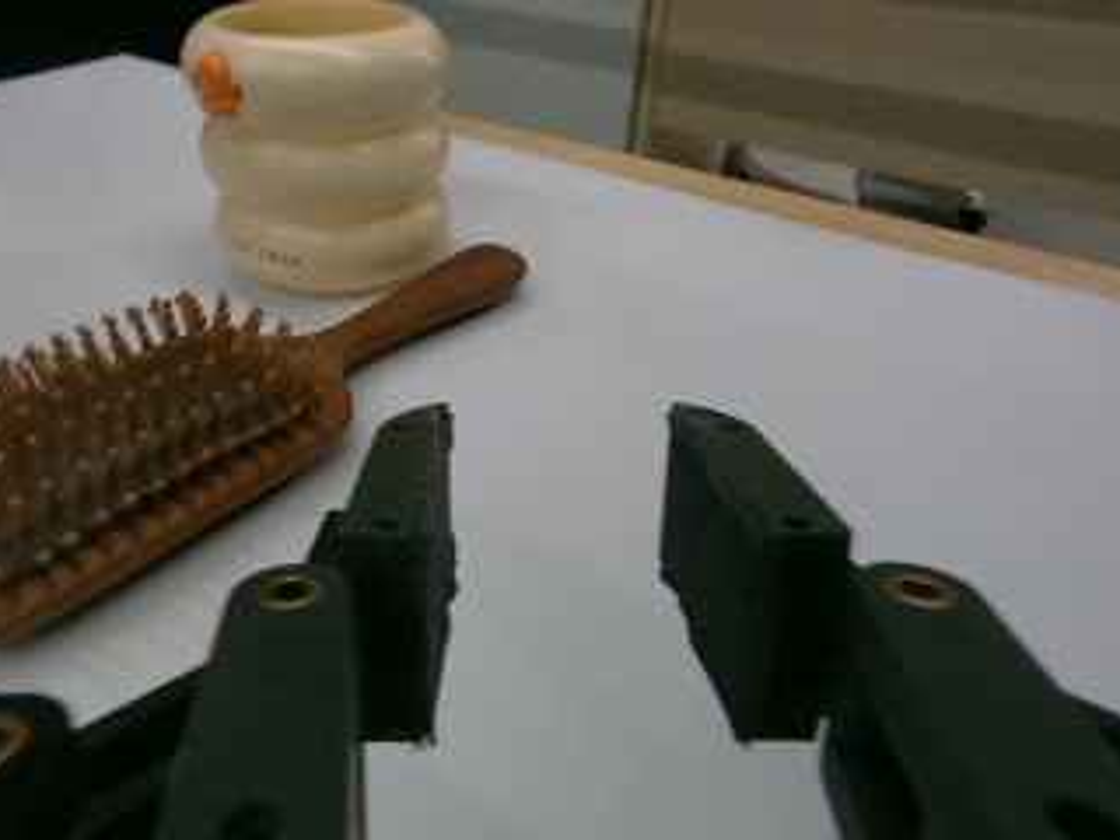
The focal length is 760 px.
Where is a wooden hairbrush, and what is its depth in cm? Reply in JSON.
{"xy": [50, 467], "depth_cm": 19.2}
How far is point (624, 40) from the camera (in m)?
1.388
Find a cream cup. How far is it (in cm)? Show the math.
Pixel: (320, 257)
Edges: (226, 250), (443, 236)
Size in the image = √((443 − 226)² + (250 − 236)²) = 217 px
Physical size ≈ 9.2 cm
Depth = focal length × physical size / size in the image = 760 × 9.2 / 217 = 32.2 cm
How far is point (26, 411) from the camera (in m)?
0.195
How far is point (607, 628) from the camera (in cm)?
19.5
